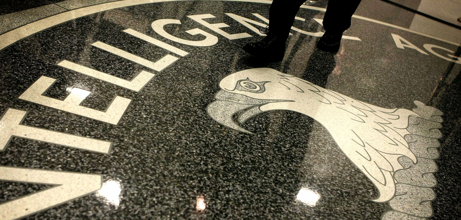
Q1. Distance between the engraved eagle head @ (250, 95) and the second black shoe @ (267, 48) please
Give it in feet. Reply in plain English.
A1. The distance separating the engraved eagle head @ (250, 95) and the second black shoe @ (267, 48) is roughly 1.5ft.

